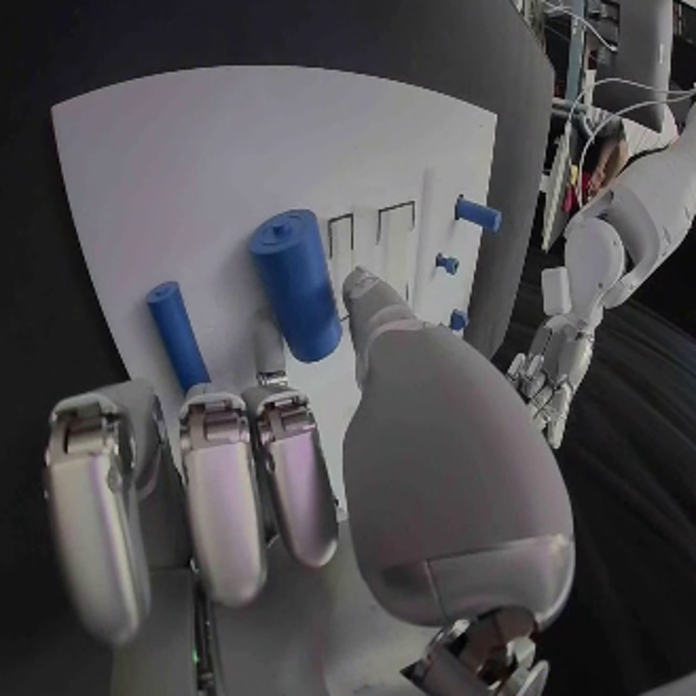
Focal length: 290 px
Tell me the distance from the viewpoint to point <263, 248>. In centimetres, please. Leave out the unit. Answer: 12.1
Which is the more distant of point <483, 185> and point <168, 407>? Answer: point <483, 185>
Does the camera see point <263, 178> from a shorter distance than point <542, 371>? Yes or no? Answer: yes
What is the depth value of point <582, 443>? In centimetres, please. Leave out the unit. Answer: 81.1
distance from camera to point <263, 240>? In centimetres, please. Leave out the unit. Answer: 12.5
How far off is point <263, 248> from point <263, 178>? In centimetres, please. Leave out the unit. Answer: 3.1
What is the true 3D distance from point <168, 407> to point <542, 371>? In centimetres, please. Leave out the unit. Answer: 42.8
